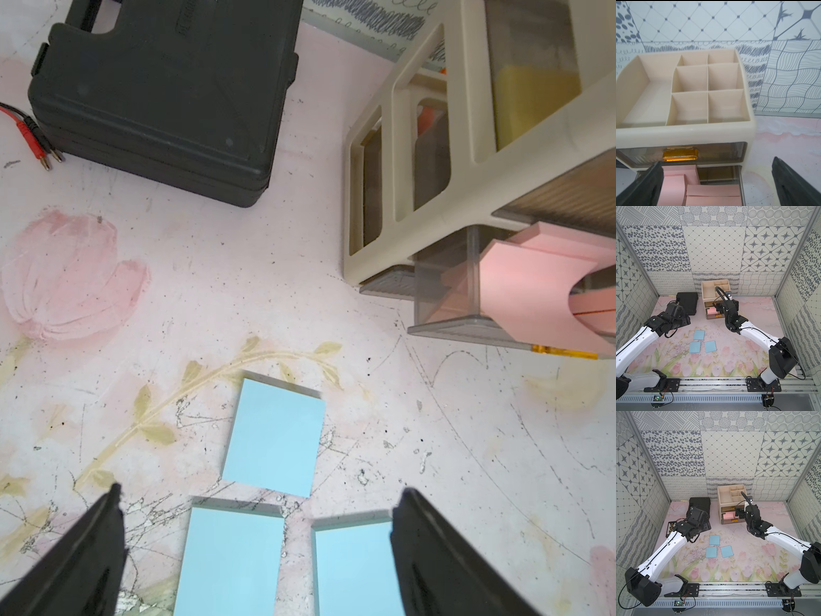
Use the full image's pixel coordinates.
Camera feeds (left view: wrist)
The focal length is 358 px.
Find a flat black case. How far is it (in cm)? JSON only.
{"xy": [164, 94], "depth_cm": 27.4}
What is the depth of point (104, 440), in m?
0.281
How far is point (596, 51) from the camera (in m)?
0.137
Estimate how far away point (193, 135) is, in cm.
27.4
